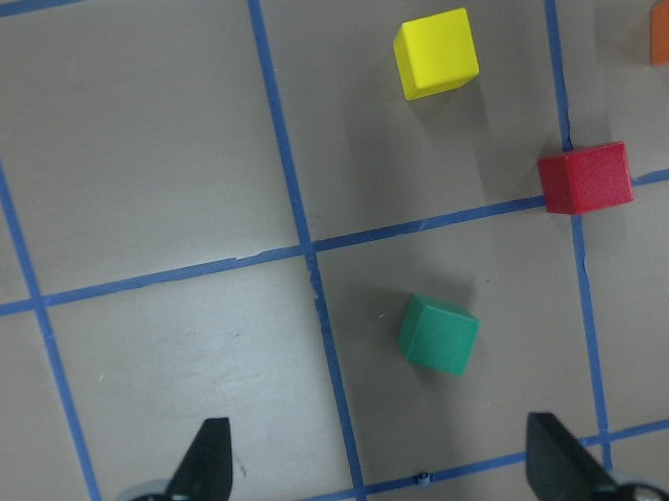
Q1. Is the red block left or right of the gripper, and by how much? Answer in centimeters.
A1. right by 18.5 cm

Q2. I'm the arm. In my wrist camera, how far is the red block above or below where I'm pointing? Answer in centimeters.
A2. up by 9.1 cm

Q3. Could you estimate how far the red block is from the camera? Answer in centimeters.
A3. approximately 38.2 cm

